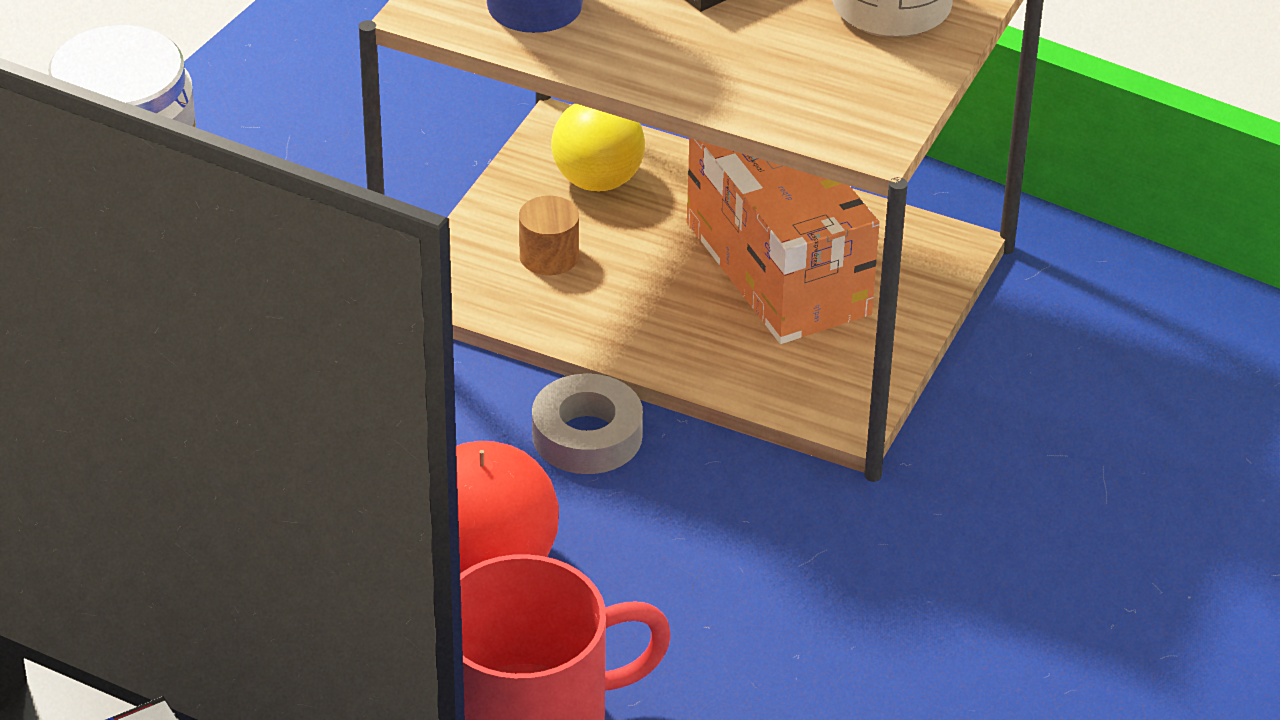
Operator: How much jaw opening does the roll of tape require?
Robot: 0.06 meters
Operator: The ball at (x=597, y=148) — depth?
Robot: 2.00 meters
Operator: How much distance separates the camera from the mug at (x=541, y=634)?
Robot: 1.75 meters
